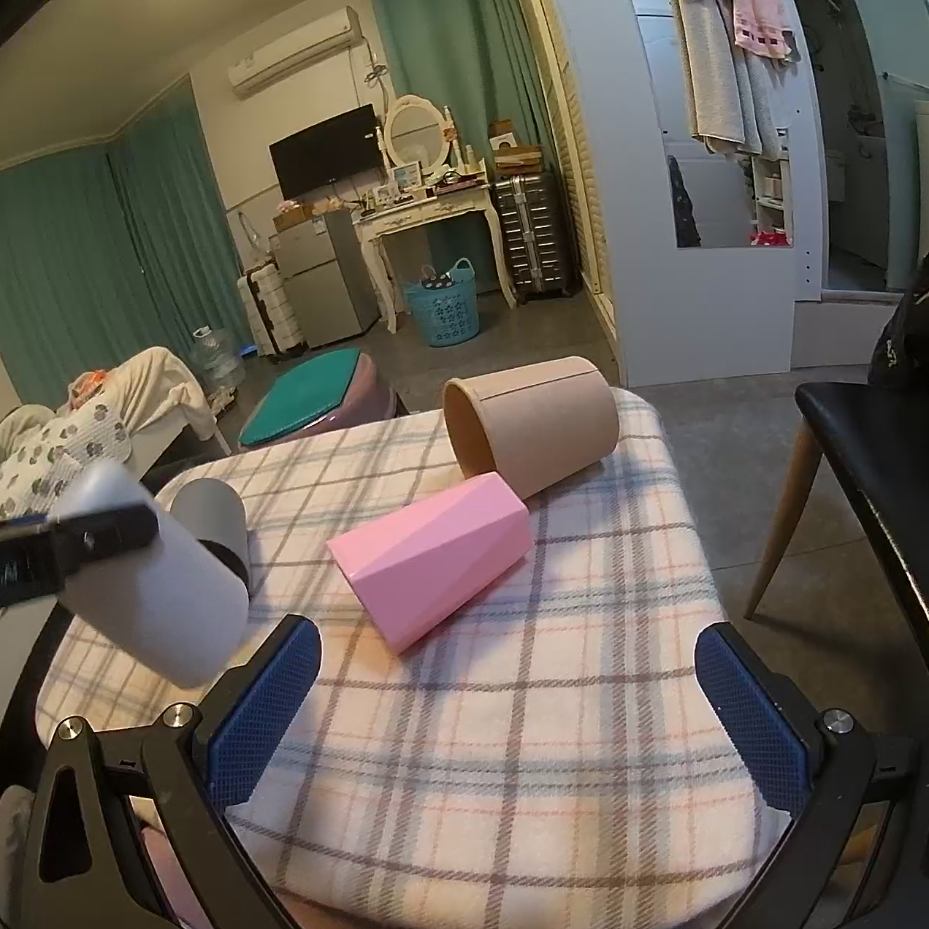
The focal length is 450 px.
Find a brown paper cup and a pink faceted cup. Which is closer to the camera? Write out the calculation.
Brown paper cup: pixel (533, 431), depth ≈ 24.7 cm
Pink faceted cup: pixel (438, 559), depth ≈ 20.6 cm
Comparison: 20.6 < 24.7
Closer: pink faceted cup
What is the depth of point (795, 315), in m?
1.18
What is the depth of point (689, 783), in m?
0.14
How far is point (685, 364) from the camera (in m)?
1.33
